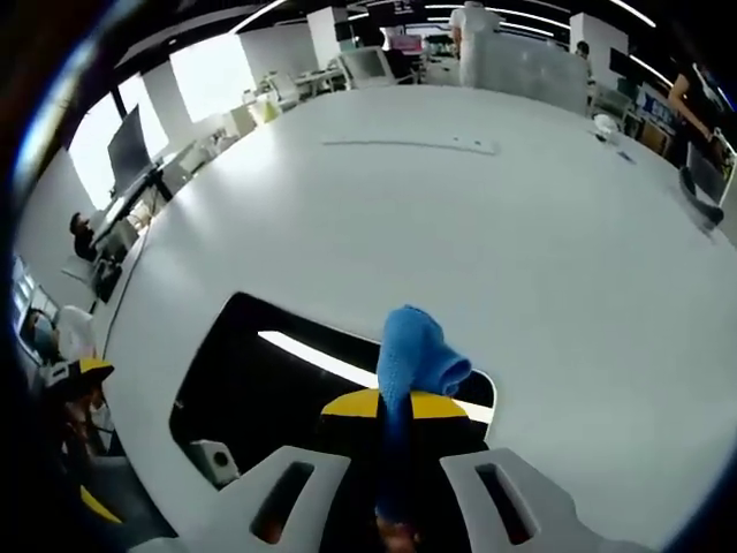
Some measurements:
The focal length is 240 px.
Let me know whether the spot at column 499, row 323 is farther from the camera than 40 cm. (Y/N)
N.
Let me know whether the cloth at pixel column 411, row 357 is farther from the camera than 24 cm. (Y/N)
N.
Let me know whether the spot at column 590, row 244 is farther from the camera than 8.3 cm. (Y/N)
Y.
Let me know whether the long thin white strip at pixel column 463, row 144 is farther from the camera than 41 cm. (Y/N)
N.
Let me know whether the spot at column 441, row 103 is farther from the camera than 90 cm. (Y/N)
N.
